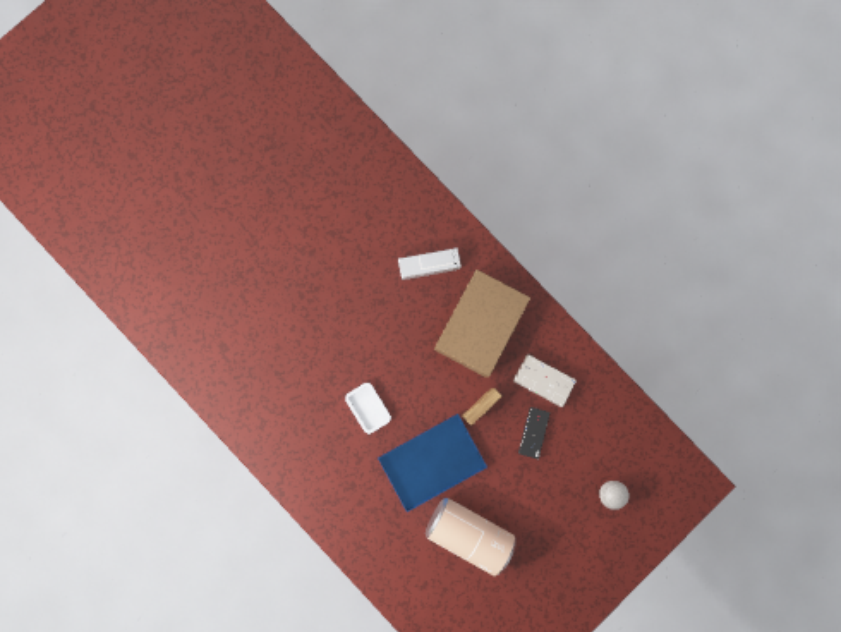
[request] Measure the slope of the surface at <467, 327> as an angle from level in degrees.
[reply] about 0 deg
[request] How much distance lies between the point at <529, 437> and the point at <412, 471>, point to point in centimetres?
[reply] about 18.7 cm
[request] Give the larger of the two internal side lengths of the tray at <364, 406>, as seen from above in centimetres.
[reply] about 6.0 cm
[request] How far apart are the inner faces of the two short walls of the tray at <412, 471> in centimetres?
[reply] about 13.6 cm
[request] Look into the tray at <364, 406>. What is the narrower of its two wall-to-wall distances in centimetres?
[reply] about 3.6 cm
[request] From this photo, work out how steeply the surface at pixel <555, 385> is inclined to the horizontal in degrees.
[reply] about 0 deg
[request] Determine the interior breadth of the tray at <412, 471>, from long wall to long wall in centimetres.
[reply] about 8.9 cm
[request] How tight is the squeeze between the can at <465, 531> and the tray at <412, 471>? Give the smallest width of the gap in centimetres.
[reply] about 1.0 cm
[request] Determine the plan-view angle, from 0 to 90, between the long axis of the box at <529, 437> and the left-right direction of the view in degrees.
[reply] about 75 deg
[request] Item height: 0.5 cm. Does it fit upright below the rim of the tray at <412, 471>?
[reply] yes
